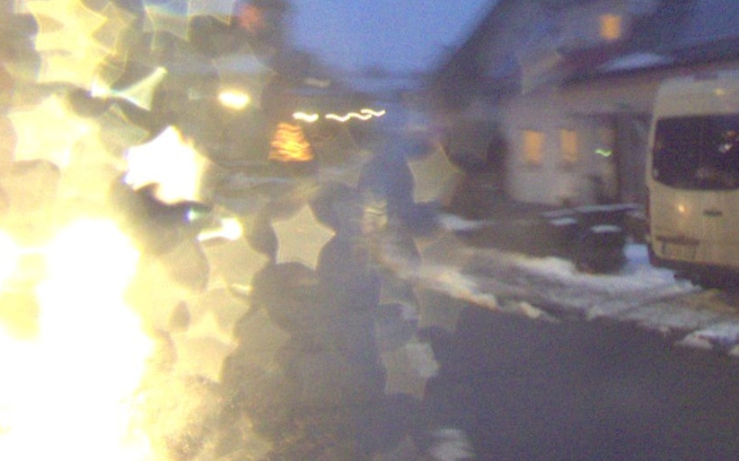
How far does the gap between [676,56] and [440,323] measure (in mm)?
13984

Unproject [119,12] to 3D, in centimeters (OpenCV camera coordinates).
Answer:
(-1242, -1077, 4640)

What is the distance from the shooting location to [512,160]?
2732cm

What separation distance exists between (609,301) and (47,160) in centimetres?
1408

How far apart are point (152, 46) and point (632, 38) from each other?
38859mm

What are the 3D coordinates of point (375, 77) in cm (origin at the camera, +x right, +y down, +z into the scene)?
(26, -497, 2970)

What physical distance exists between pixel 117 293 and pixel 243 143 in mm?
68238

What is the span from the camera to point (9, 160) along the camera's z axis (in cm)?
1878

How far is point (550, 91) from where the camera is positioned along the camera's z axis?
81.1 feet

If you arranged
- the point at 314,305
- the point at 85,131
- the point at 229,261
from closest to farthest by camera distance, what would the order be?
the point at 314,305
the point at 229,261
the point at 85,131

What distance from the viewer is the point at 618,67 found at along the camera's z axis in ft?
65.2

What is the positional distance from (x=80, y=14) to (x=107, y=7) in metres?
1.31

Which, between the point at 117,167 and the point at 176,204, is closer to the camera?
the point at 176,204

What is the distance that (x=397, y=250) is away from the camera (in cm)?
1799

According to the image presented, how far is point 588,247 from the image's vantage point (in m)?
12.6

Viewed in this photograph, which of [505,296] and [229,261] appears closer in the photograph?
[505,296]

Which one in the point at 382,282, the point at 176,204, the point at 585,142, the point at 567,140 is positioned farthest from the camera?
the point at 176,204

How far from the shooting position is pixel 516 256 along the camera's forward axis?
563 inches

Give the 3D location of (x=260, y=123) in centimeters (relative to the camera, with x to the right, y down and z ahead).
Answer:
(-931, -927, 8036)

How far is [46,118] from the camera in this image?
66.4 ft

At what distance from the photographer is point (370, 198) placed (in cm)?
3009

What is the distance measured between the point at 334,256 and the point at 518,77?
983 centimetres

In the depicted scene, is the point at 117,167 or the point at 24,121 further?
the point at 117,167
